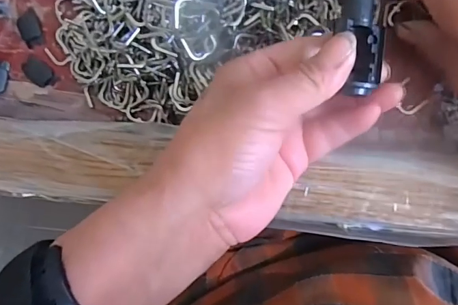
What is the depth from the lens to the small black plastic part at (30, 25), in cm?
26.2
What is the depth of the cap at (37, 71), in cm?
26.0
